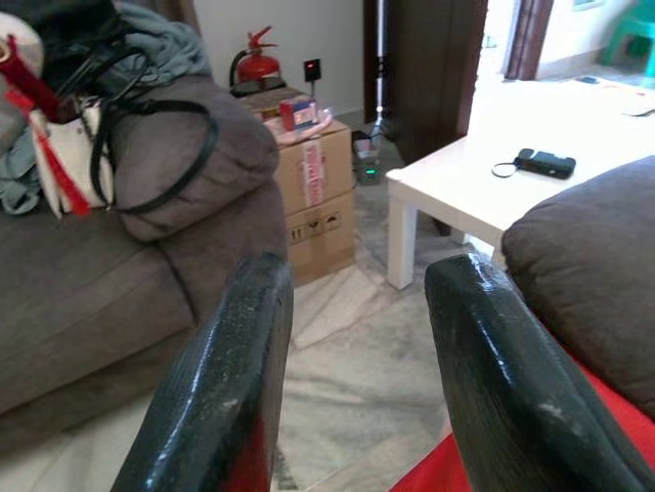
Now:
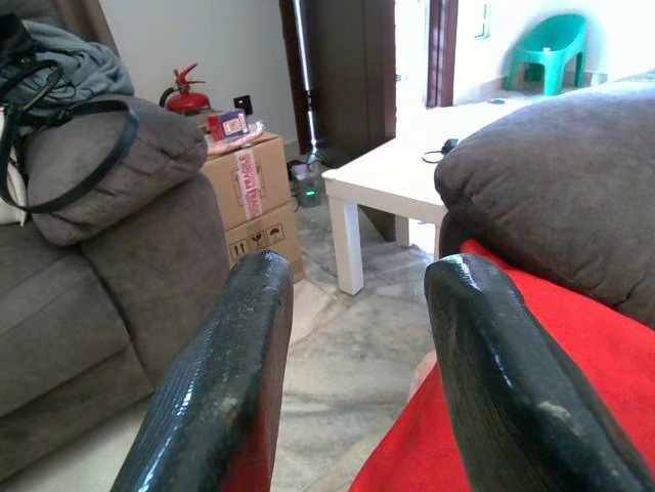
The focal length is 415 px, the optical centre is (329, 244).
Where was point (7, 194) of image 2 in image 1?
[99, 189]
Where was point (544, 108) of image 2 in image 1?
[634, 186]
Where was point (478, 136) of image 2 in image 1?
[555, 210]
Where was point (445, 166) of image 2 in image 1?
[514, 237]
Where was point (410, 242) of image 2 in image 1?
[465, 239]
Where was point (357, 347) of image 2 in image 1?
[397, 345]
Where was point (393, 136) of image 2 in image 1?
[464, 134]
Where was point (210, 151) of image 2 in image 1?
[279, 142]
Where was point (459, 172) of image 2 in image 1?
[527, 250]
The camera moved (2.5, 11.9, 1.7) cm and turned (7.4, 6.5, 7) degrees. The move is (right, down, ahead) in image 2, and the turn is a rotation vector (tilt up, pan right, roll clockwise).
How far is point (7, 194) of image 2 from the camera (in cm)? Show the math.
Match in image 1: (99, 189)
Lens distortion: small
Corrected for the turn = (99, 189) rotated by (-7.4, -6.5, -7) degrees = (32, 274)
Disparity in y = 274 - 194 = 80 px
Pixels from centre = 274 - 244 = 30 px
Depth = (focal length * move down - pixels from centre * move ahead) / disparity = (415 * 11.9 - 30 * 1.7) / 80 = (4938.5 - 51) / 80 = 4887.5 / 80 = 61.1 cm
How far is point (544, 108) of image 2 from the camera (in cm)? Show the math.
Match in image 1: (634, 186)
Lens distortion: small
Corrected for the turn = (634, 186) rotated by (-7.4, -6.5, -7) degrees = (558, 211)
Disparity in y = 211 - 108 = 103 px
Pixels from centre = 211 - 244 = -33 px
Depth = (focal length * move down - pixels from centre * move ahead) / disparity = (415 * 11.9 - (-33) * 1.7) / 103 = (4938.5 - (-56.1)) / 103 = 4994.6 / 103 = 48.5 cm
